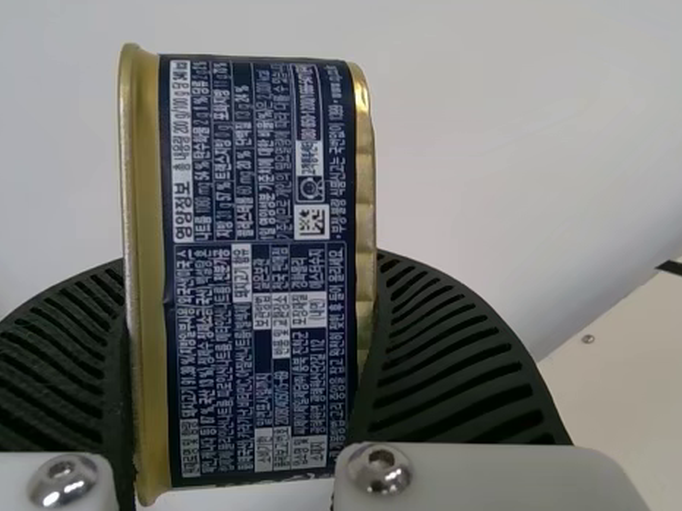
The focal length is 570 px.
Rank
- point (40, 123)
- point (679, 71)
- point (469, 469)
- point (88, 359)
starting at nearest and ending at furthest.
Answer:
1. point (469, 469)
2. point (88, 359)
3. point (40, 123)
4. point (679, 71)

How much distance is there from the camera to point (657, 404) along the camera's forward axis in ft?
2.052

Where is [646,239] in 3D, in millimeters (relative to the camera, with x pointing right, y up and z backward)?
(433, 23, -845)

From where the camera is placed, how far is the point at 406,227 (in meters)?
0.671

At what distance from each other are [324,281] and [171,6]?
48.7 centimetres

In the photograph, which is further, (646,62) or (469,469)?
(646,62)

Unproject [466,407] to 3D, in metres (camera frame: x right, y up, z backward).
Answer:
(0.019, -0.023, -0.087)

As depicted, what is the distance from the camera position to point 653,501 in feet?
1.781

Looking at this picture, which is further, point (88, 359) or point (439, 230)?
point (439, 230)

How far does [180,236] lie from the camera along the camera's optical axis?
0.325ft

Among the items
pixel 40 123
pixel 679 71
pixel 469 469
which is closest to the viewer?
pixel 469 469

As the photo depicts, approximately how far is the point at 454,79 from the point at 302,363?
1.938 feet

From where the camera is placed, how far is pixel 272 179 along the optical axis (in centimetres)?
10.2

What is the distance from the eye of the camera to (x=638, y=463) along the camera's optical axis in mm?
578

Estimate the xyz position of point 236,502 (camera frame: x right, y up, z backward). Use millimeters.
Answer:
(-120, -282, -643)

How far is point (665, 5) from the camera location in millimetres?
725

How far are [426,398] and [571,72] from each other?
70.8 centimetres

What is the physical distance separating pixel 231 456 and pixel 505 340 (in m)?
0.054

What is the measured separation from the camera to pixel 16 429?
0.077 metres

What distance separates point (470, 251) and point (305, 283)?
2.088 feet

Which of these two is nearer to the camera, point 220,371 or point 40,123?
point 220,371

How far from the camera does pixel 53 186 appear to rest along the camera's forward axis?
50.9 centimetres

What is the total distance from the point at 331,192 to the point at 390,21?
1.776 feet
